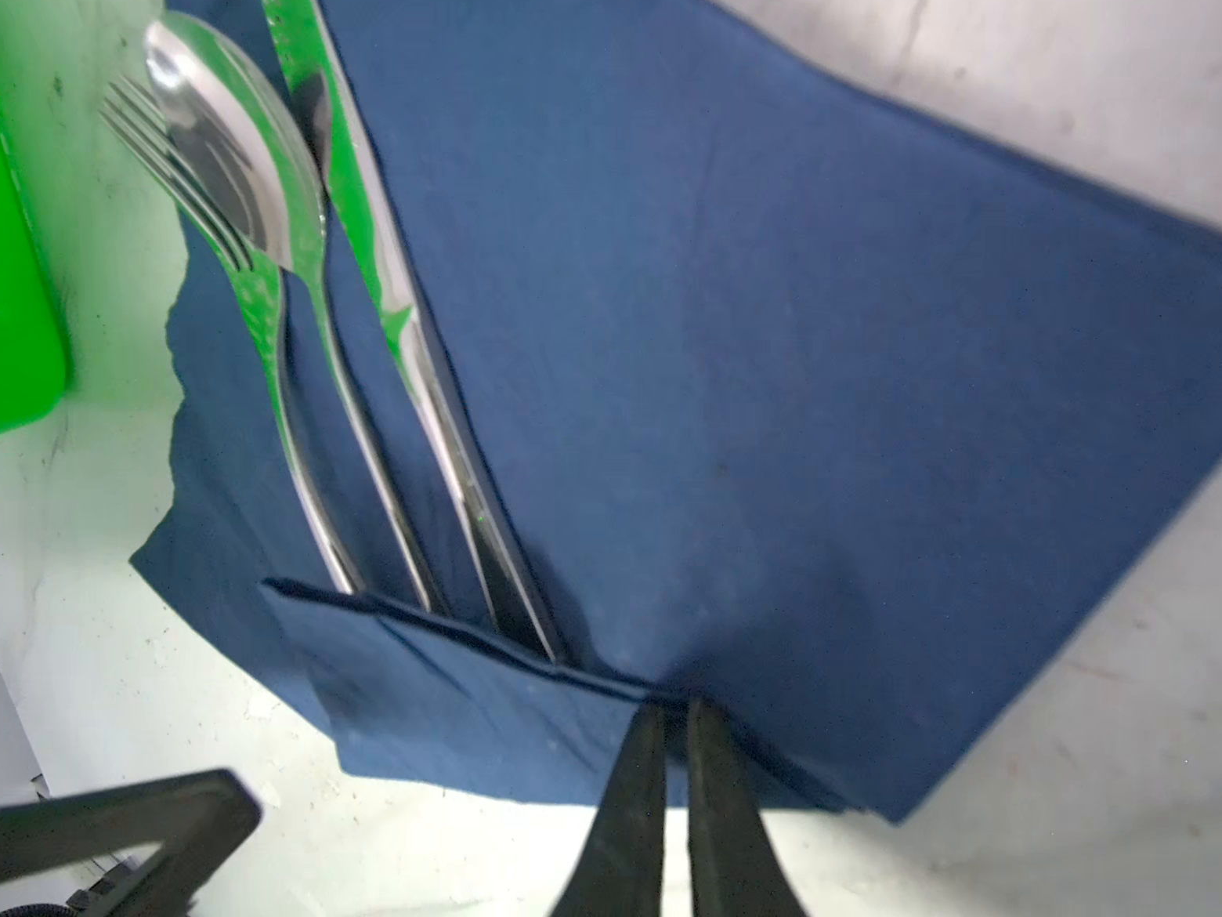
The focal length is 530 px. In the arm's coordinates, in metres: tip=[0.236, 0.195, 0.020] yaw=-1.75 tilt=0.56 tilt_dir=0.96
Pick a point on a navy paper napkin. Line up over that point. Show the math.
Navy paper napkin: at (742, 384)
Going straight down, the gripper lands at: (674, 719)
Offset right in the image ≈ 0.011 m
Offset up in the image ≈ 0.060 m
Image right, in the arm's axes = (cos(yaw), sin(yaw)) = (cos(-1.75), sin(-1.75)) = (-0.178, -0.984)
Image up, in the arm's axes = (-sin(yaw), cos(yaw)) = (0.984, -0.178)
Move = offset right * image right + offset up * image up = 0.011 * (-0.178, -0.984) + 0.060 * (0.984, -0.178) = (0.057, -0.022) m
Goal = tip + move = (0.236, 0.195) + (0.057, -0.022) = (0.293, 0.173) m
Distance to move = sqrt(0.057^2 + (-0.022)^2) = 0.061 m
Already lined up (within 0.02 m)? 0.061 >= 0.02, so no
